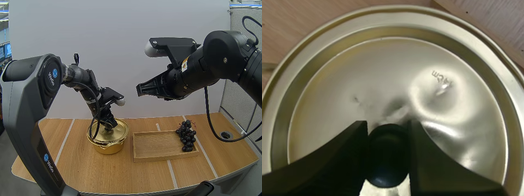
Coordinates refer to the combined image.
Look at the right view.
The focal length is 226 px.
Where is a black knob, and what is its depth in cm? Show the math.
Location: (387, 158)
Edge pixels: (387, 123), (387, 188)
Size in the image = 188 − 123 = 65 px
Actual size ≈ 3.3 cm
Depth = focal length × actual size ÷ size in the image = 226 × 3.3 ÷ 65 = 11.5 cm
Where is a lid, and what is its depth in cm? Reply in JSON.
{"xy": [454, 110], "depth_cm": 13.5}
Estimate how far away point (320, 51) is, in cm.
13.7
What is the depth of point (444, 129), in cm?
13.5
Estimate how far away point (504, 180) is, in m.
0.132
